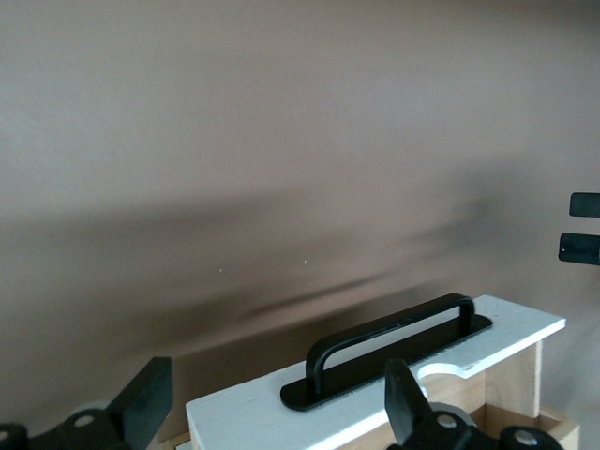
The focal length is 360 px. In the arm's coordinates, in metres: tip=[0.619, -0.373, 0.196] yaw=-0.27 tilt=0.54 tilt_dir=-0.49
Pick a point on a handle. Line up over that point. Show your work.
Handle: pixel (334, 342)
Where the gripper would land: (180, 259)
Offset right in the image ≈ 0.070 m
Offset up in the image ≈ -0.034 m
Image right, in the arm's axes = (cos(yaw), sin(yaw)) = (cos(-0.27), sin(-0.27)) = (0.964, -0.267)
Image up, in the arm's axes = (-sin(yaw), cos(yaw)) = (0.267, 0.964)
Move = offset right · image right + offset up · image up = 0.070 · (0.964, -0.267) + (-0.034) · (0.267, 0.964) = (0.058, -0.051) m
Target = tip + move = (0.619, -0.373) + (0.058, -0.051) = (0.677, -0.424) m
Distance to move = √(0.058² + (-0.051)²) = 0.077 m
Lined up before moving (within 0.02 m)? 0.077 ≥ 0.02, so no
